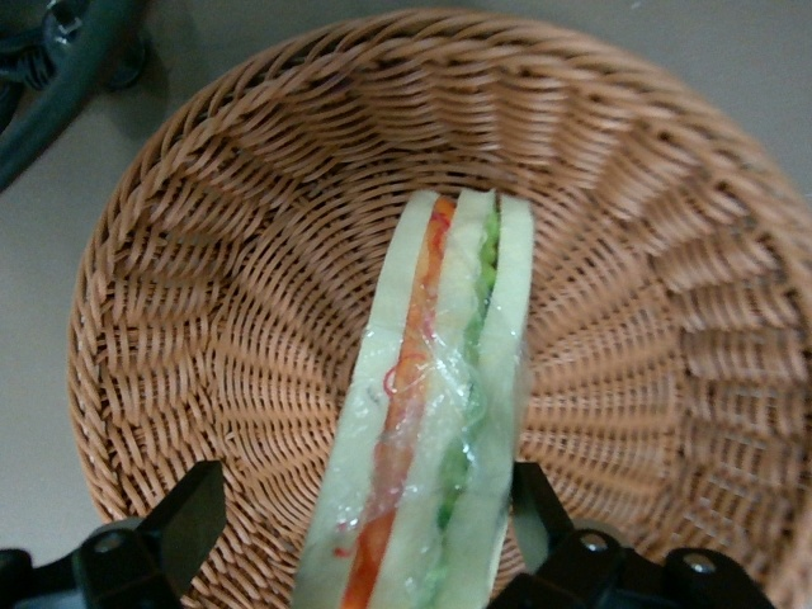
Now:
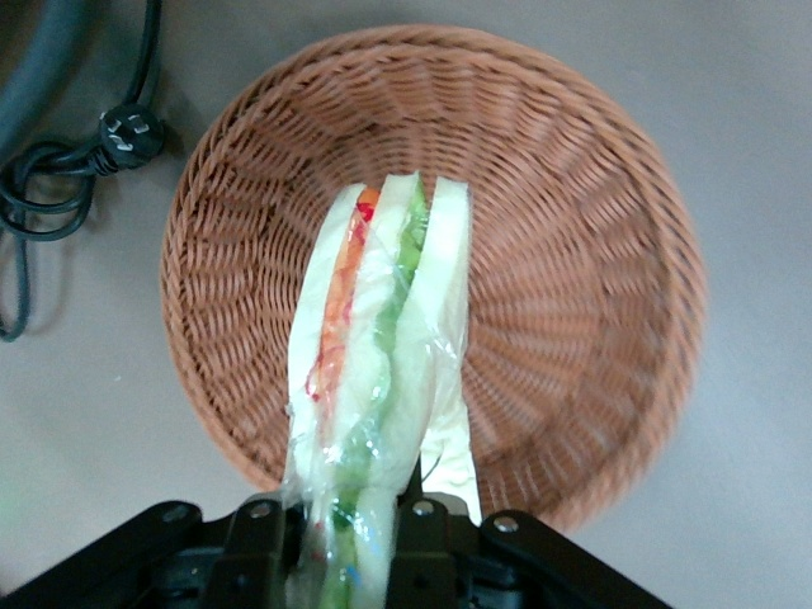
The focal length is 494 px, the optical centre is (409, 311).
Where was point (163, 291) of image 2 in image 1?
[79, 290]
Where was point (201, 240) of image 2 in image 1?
[157, 233]
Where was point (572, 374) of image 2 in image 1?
hidden
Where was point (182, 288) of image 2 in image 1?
[109, 294]
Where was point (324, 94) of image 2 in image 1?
[400, 87]
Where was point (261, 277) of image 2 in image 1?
[231, 298]
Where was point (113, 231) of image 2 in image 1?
[34, 169]
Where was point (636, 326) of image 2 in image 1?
[717, 518]
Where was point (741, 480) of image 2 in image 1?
out of view
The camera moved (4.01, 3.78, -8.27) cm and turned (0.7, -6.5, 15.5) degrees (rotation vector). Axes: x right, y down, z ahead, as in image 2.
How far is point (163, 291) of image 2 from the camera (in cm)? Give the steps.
Match in image 1: (79, 290)
Lens distortion: small
Without the rotation = (79, 290) rotated by (-0.7, 6.5, -15.5) degrees = (161, 373)
Shift in y = 373 - 291 = 82 px
Pixels from centre = 373 - 311 = 62 px
Depth = (focal length * move down - pixels from centre * move ahead) / shift = (494 * 3.78 - 62 * (-8.27)) / 82 = (1867.32 - (-512.74)) / 82 = 2380.06 / 82 = 29.0 cm
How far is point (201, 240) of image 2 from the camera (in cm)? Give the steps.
Match in image 1: (157, 233)
Lens distortion: small
Without the rotation = (157, 233) rotated by (-0.7, 6.5, -15.5) degrees = (214, 302)
Shift in y = 302 - 240 = 62 px
Pixels from centre = 302 - 311 = -9 px
Depth = (focal length * move down - pixels from centre * move ahead) / shift = (494 * 3.78 - (-9) * (-8.27)) / 62 = (1867.32 - 74.43) / 62 = 1792.89 / 62 = 28.9 cm
